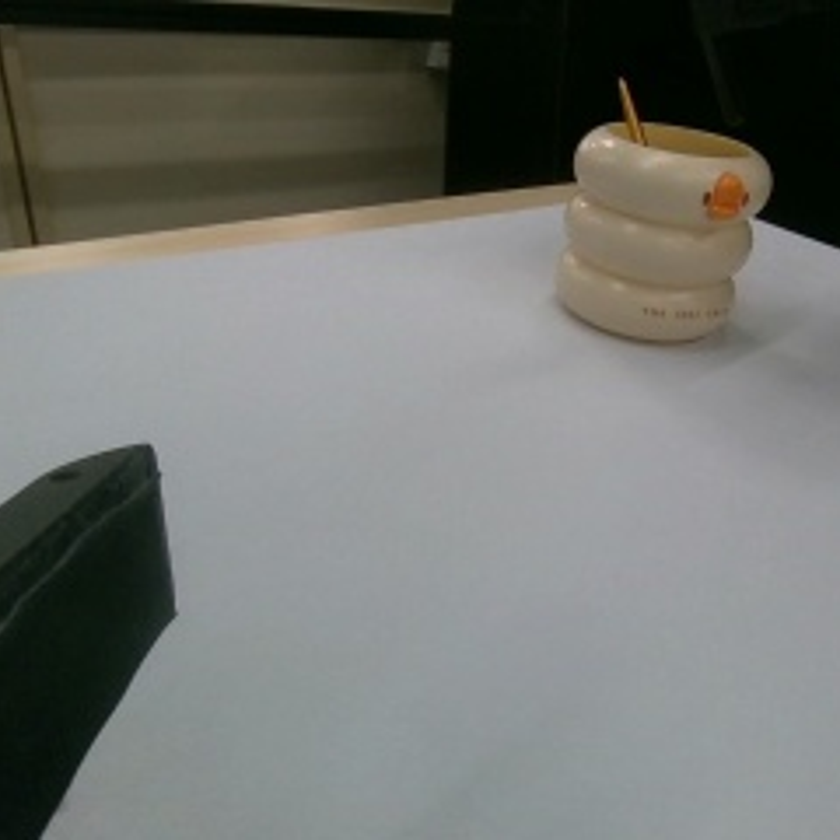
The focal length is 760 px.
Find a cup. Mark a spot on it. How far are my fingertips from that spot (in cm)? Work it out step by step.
Where the fingertips would meet: at (524, 464), depth ≈ 11.2 cm
Cup: at (673, 194), depth ≈ 36.1 cm
Ahead = object depth - fingertip depth = 36.1 - 11.2 = 24.9 cm
Right of the fingertips ≈ 9.5 cm
Down from the fingertips ≈ -11.4 cm
Total distance = √(ahead² + right² + down²) = √(24.9² + 9.5² + (-11.4)²) = 29.0 cm
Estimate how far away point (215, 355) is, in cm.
34.4
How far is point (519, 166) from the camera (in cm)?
153.5
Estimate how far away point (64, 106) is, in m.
1.344
